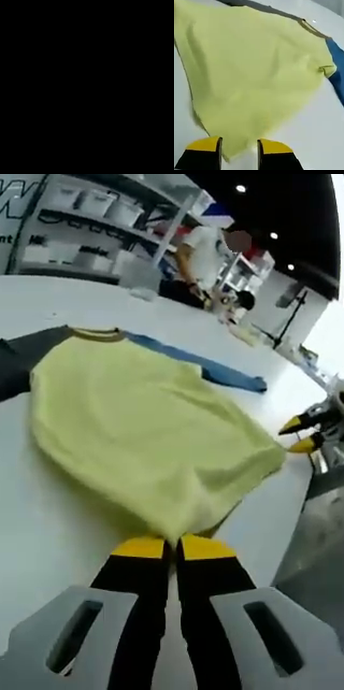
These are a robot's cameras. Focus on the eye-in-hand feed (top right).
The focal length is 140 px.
Depth estimate for point column 249, row 5, please. (Unit: metres)
Answer: approx. 0.434 meters
distance from point column 226, row 151 to point column 227, row 42 (metres)?
Answer: approx. 0.190 meters
Tell me the distance from the camera to point column 227, row 42. (Unit: metres)
Answer: approx. 0.241 meters
